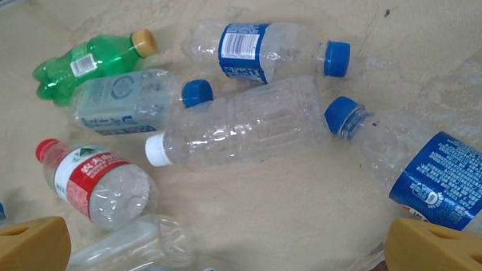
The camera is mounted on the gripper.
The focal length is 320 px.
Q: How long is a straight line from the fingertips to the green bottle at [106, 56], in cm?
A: About 31.9 cm
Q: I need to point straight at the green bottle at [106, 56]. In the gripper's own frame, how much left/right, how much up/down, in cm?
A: Left 14.0 cm; down 2.6 cm
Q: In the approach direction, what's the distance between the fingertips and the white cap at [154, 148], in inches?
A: About 6.9 in
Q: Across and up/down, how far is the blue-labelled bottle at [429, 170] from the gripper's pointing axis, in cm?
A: Right 12.2 cm; down 4.0 cm
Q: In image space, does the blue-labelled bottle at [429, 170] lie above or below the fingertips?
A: Above
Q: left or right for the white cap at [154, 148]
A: Left
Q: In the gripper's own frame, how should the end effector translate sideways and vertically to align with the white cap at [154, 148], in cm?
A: Left 6.7 cm; down 8.1 cm
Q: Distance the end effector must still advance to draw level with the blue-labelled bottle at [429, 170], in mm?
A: About 87 mm
